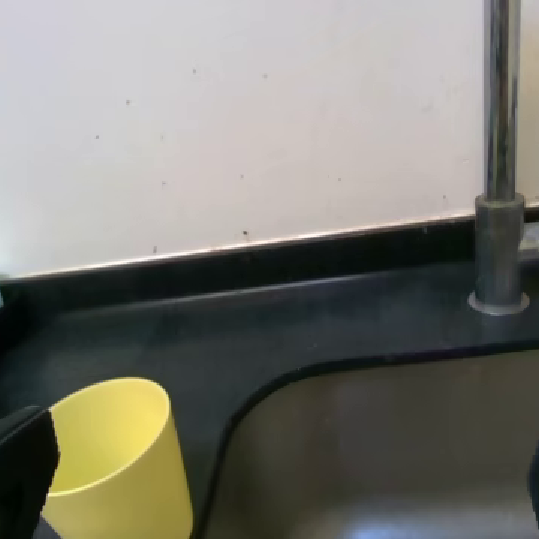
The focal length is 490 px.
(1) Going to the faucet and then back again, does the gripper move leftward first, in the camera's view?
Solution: no
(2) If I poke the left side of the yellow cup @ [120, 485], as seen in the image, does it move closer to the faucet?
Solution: yes
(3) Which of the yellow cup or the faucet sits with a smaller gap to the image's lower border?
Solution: the yellow cup
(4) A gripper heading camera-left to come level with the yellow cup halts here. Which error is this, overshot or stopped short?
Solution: stopped short
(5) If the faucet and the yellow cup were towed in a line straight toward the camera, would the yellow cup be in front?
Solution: yes
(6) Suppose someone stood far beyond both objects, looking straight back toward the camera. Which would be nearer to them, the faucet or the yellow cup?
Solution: the faucet
